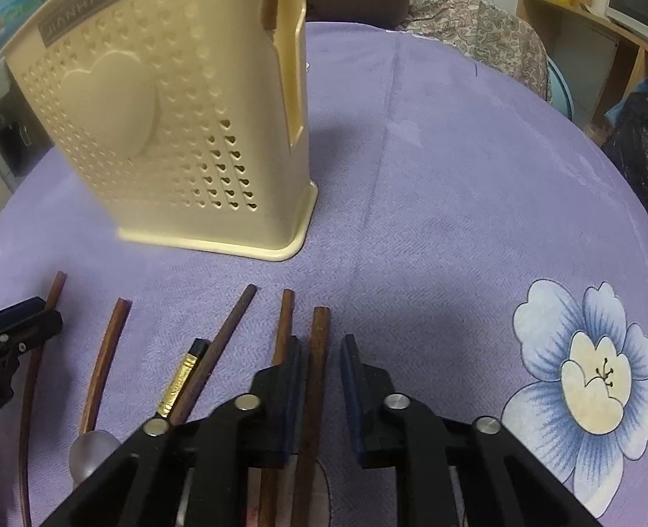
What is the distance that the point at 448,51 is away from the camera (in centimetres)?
33.3

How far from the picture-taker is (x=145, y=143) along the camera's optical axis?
98 millimetres

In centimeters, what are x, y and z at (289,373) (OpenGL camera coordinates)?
(-1.1, -3.5, -9.1)

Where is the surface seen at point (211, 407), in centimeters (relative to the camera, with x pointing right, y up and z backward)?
(-4.9, -6.3, -11.4)

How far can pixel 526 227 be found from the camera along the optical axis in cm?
15.9

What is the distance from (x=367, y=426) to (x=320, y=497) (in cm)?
5.8

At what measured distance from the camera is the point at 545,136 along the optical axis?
0.716 ft

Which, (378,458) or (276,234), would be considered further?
(276,234)

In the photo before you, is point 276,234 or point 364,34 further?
point 364,34

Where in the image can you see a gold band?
(183, 376)

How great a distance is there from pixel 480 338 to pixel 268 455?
0.109 metres

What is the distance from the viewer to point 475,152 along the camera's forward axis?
0.655 ft

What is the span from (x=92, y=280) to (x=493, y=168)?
0.952 feet

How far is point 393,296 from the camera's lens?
0.140 meters

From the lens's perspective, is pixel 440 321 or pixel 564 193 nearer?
pixel 440 321

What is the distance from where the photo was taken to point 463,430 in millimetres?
65

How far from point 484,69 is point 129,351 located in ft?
1.584

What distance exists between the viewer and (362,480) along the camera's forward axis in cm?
9.6
